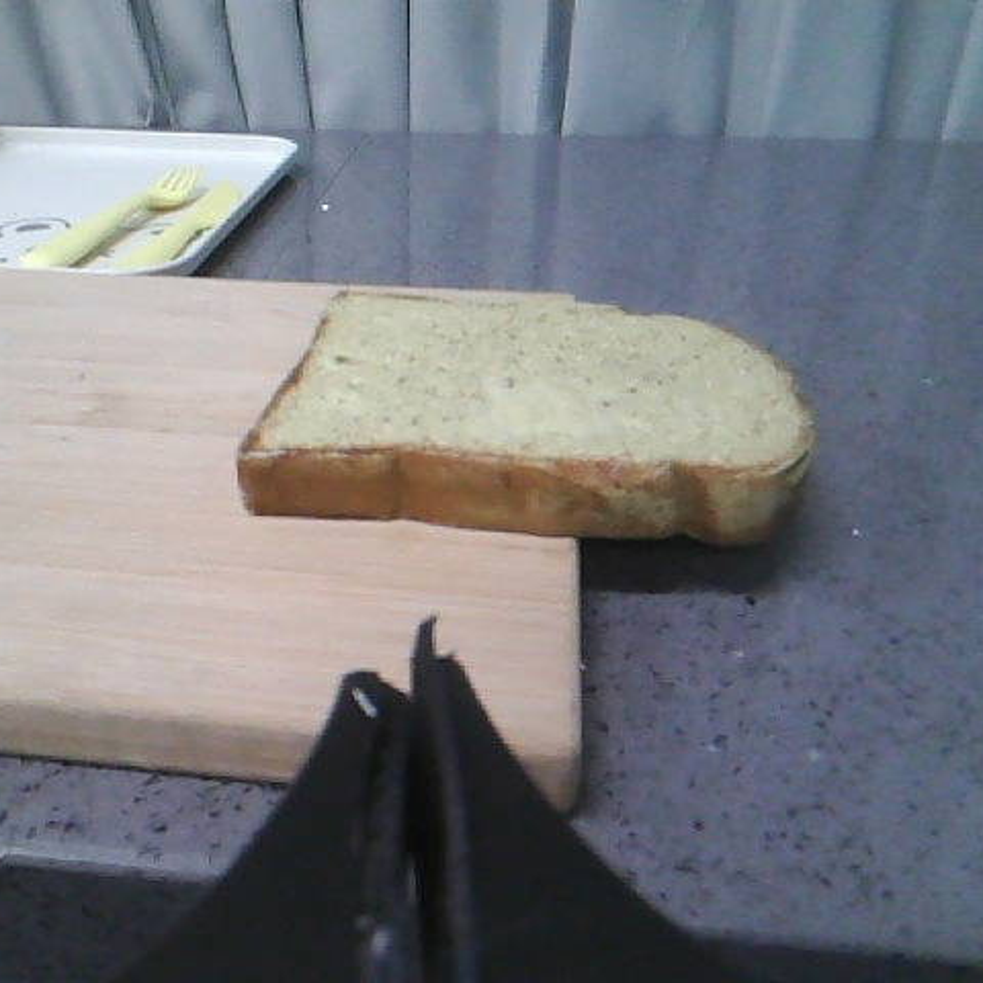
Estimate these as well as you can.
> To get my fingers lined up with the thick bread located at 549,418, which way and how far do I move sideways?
That's 3.8 cm right.
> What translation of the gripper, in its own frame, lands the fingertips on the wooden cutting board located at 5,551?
Move the gripper 9.5 cm left, 3.3 cm down and 12.2 cm forward.
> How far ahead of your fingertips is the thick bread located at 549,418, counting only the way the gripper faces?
About 15.2 cm.
